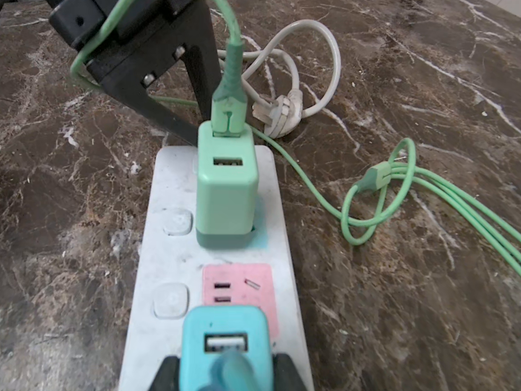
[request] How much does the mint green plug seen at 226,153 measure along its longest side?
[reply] approximately 50 mm
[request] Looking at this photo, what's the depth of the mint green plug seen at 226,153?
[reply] approximately 131 mm
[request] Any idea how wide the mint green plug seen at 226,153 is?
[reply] approximately 25 mm
